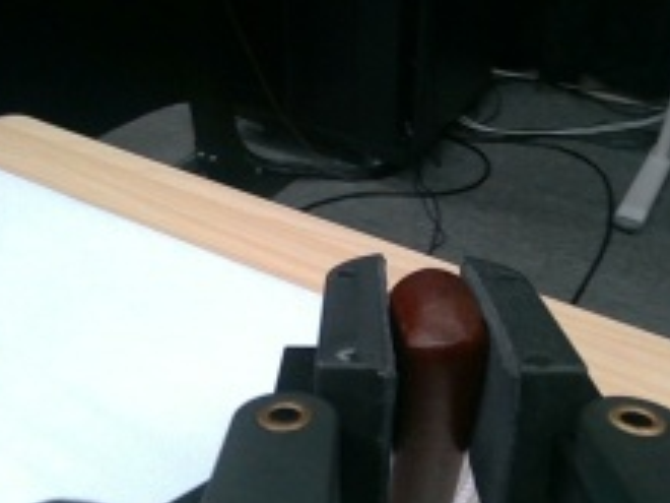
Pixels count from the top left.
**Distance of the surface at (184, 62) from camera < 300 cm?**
Yes

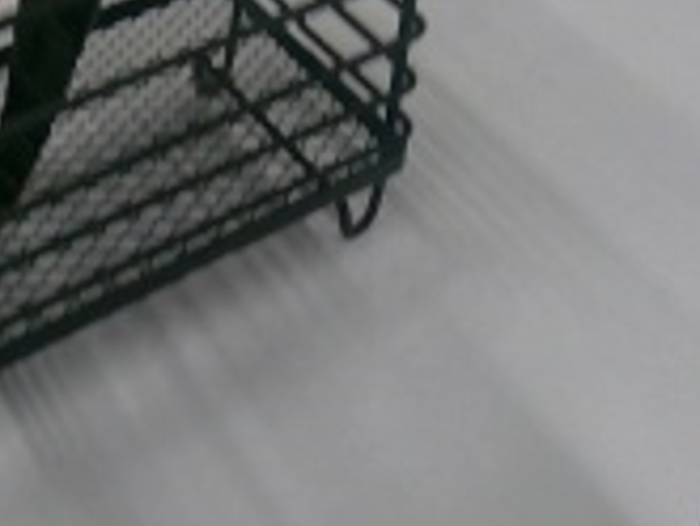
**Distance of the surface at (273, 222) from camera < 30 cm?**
Yes

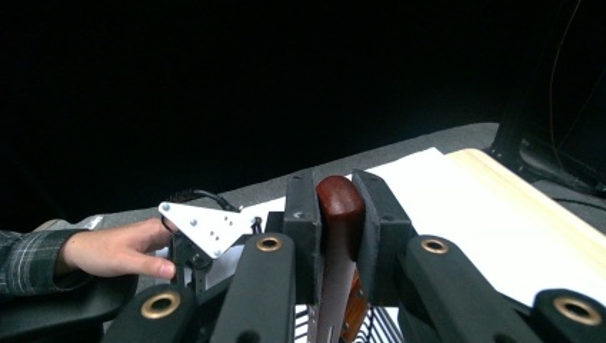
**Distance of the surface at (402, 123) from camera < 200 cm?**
Yes

